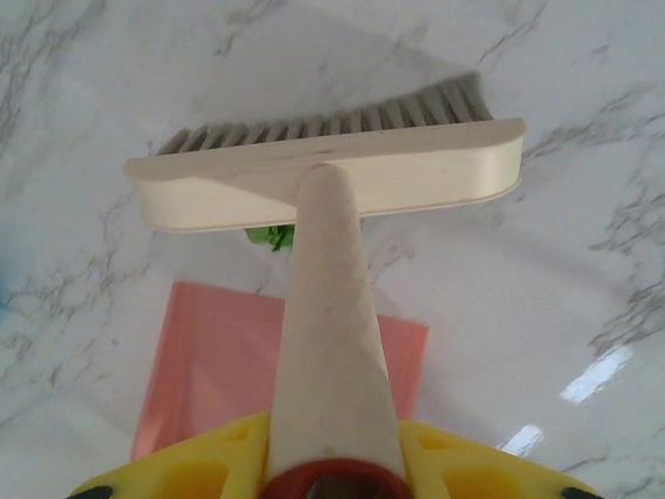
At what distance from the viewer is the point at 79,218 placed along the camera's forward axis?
283 millimetres

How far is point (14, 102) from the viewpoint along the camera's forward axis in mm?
292

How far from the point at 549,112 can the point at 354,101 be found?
100 mm

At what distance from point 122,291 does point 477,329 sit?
0.207m

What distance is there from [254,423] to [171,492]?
1.9 centimetres

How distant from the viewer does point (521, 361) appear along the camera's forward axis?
231 millimetres

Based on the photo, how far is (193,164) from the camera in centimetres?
17.0

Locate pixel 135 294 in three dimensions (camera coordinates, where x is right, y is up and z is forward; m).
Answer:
(-0.118, -0.027, 0.275)

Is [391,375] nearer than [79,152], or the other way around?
[391,375]

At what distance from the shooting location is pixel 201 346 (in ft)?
0.872

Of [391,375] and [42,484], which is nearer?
[391,375]

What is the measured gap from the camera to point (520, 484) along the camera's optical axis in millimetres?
66

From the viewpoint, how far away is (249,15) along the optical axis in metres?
0.261

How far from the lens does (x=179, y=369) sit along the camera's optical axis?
0.269m

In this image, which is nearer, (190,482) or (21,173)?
(190,482)

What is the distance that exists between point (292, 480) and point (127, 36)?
11.40 inches

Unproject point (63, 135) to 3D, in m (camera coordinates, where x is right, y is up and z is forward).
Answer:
(-0.167, 0.070, 0.285)

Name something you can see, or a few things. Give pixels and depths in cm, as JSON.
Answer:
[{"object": "brush", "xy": [327, 173], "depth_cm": 15.6}]
